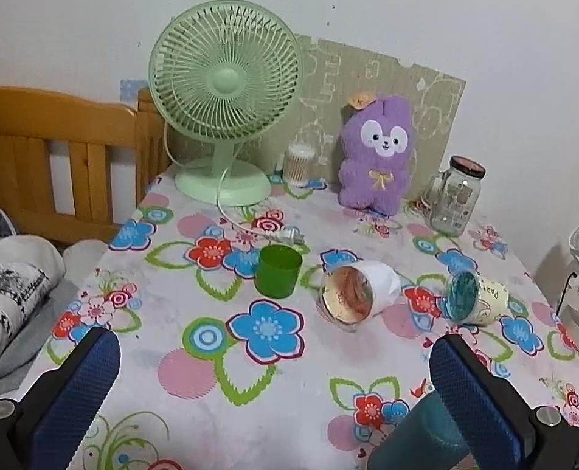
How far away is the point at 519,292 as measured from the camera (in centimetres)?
55.8

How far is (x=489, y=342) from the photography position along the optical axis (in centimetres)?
44.0

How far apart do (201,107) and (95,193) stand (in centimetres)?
41.7

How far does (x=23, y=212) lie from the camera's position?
778 millimetres

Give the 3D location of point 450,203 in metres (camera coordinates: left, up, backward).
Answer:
(-0.301, 0.056, -0.654)

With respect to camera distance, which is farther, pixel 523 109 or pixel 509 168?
pixel 509 168

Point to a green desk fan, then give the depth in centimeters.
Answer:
[225, 103], 48.6 centimeters

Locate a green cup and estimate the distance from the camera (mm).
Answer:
(279, 270), 427 mm

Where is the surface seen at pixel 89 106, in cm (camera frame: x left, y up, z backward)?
(40.2, 25.8, -64.3)

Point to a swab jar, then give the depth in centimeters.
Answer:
(299, 164), 71.1 centimeters

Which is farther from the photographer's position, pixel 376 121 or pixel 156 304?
pixel 376 121

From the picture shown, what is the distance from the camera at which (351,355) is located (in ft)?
1.279

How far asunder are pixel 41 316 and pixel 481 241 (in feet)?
2.714

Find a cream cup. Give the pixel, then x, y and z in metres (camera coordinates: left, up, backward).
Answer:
(475, 297), at (-0.238, -0.081, -0.432)

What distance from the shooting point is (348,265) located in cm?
41.9

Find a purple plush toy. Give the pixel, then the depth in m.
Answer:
(375, 158), 0.655 m

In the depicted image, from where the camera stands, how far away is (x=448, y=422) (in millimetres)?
208

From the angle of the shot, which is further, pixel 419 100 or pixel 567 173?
pixel 567 173

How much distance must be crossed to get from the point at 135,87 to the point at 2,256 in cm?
42.1

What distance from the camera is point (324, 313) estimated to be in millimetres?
440

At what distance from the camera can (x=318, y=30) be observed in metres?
0.622

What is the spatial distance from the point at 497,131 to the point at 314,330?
63.2cm

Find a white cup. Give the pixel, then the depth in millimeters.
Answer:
[357, 289], 459 millimeters
